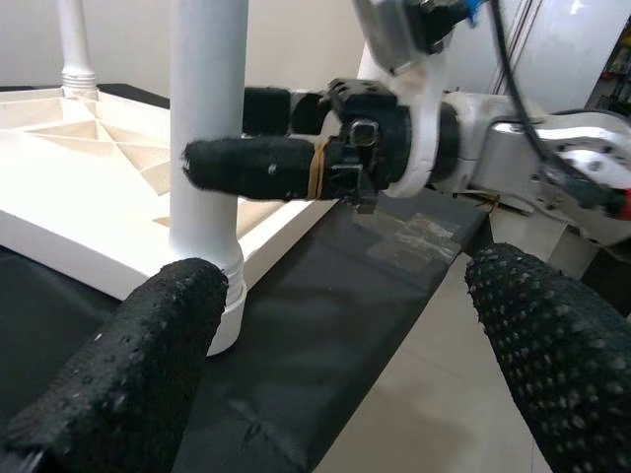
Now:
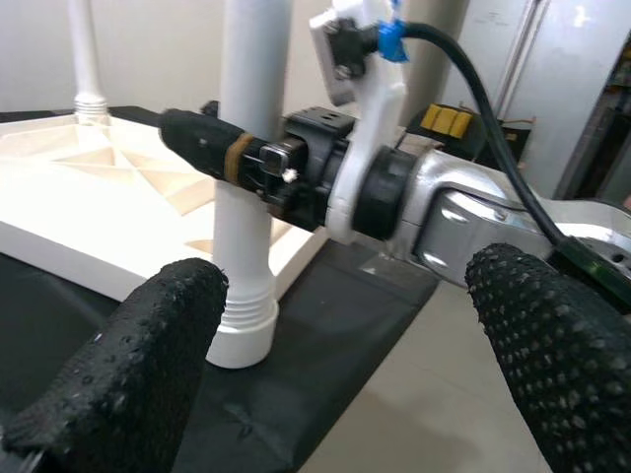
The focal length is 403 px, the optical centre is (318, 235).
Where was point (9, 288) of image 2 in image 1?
out of view
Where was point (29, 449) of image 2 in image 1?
on the gripper
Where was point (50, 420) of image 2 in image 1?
on the gripper
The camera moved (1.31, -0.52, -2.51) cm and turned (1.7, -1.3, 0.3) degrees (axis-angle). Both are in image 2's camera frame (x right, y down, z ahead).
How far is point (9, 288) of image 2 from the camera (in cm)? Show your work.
Match in image 1: out of view, so can't triangulate
Depth ≈ 30.2 cm
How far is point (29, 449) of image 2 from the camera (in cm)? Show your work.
Match in image 1: it moves with the camera, so can't triangulate
Depth ≈ 5.1 cm
